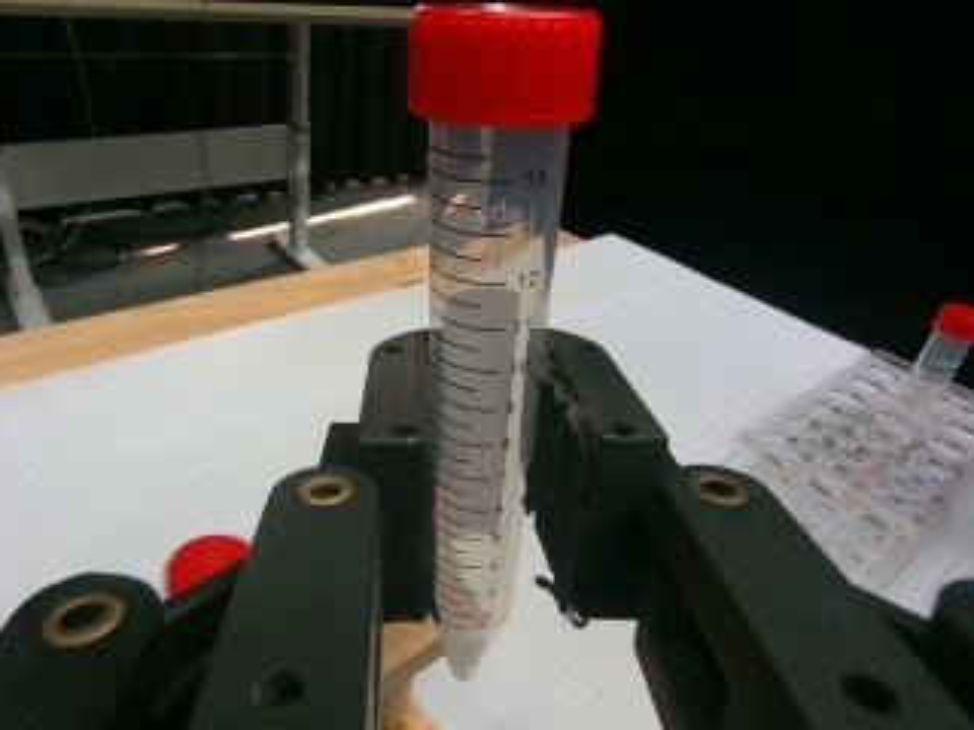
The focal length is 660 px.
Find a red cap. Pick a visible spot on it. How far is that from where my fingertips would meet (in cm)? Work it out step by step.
Where the fingertips would meet: pixel (477, 410), depth ≈ 11.4 cm
Red cap: pixel (503, 65), depth ≈ 6.0 cm
Forward = object depth − fingertip depth = 6.0 − 11.4 = -5.4 cm
Right of the fingertips ≈ -0.2 cm
Down from the fingertips ≈ -3.5 cm
Straight-line distance = √(forward² + right² + down²) = √((-5.4)² + (-0.2)² + (-3.5)²) = 6.4 cm
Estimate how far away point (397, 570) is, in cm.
8.2
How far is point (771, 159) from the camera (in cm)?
107.0
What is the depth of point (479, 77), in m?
0.062
